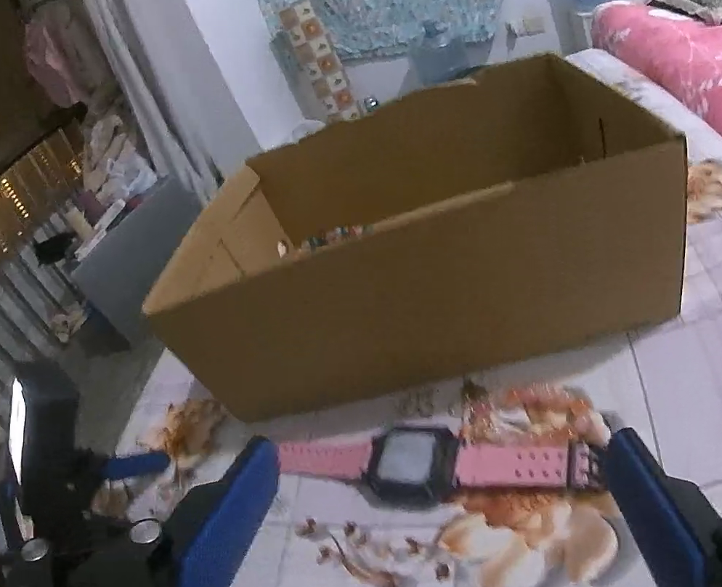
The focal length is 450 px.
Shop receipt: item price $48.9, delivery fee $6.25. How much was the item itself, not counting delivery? $48.9
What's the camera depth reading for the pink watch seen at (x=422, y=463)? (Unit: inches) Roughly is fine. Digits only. 8
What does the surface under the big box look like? It is a pale surface with a floral pattern in brown and orange tones.
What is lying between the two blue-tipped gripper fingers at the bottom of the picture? A pink-strapped watch
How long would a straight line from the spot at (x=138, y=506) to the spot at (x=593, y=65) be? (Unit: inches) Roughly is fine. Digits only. 31
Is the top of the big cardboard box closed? No, the top of the box is open.
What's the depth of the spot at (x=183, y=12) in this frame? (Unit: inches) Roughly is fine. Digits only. 59
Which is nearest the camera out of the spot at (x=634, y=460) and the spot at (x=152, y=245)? spot at (x=634, y=460)
